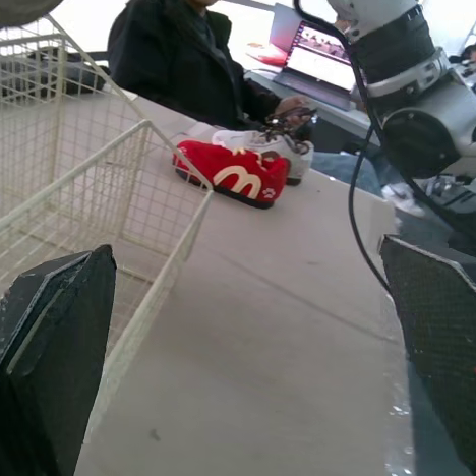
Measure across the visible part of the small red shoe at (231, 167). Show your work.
Real size: about 6.4 cm
Endpoints: (228, 196), (234, 150)
Size in the image = sqrt((234 - 228)^2 + (196 - 150)^2) = 46 px
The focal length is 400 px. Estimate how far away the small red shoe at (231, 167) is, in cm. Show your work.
Distance from the camera = focal length * real size / size in the image = 400 * 6.4 / 46 = 55.7 cm
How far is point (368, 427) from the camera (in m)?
0.30
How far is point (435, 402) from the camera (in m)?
0.08
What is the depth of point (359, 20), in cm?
30.6
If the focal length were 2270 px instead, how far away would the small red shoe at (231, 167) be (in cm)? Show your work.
Distance from the camera = focal length * real size / size in the image = 2270 * 6.4 / 46 = 315.8 cm
